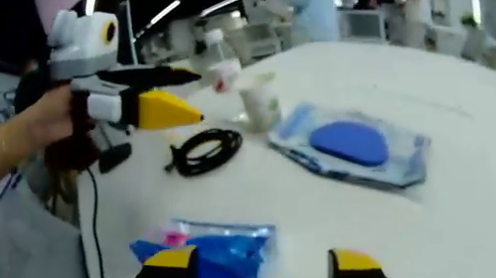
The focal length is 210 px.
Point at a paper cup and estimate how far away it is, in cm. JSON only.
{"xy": [256, 91], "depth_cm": 29.2}
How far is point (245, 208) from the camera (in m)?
0.226
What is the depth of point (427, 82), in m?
0.368
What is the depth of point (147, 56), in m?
4.405
